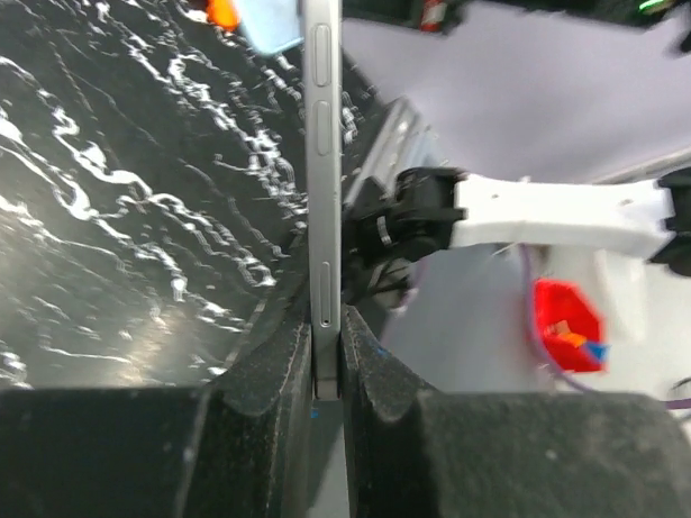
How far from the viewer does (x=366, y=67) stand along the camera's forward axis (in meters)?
0.670

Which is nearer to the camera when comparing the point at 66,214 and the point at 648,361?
the point at 66,214

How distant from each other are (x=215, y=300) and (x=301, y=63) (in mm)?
344

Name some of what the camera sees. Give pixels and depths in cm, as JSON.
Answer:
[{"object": "phone", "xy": [321, 155], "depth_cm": 11.6}]

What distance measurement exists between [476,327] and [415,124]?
0.342m

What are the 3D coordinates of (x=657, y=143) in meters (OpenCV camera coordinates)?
(0.447, -0.166, 0.637)

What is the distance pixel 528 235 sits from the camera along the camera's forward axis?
45.2 cm

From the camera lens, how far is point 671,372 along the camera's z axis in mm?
1445

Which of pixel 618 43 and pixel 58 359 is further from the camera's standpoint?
pixel 618 43

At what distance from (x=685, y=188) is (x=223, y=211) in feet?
1.441

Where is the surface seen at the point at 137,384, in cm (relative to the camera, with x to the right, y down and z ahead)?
(-16.5, 10.0, 34.1)

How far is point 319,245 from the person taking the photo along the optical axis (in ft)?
0.397

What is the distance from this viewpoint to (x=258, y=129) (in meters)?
0.493

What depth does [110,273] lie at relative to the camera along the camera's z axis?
1.142ft

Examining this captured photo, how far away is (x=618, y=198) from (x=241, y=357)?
0.389 meters

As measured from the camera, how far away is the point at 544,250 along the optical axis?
109.6cm

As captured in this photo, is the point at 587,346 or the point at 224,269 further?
the point at 587,346

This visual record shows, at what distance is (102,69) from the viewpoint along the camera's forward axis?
0.385 m
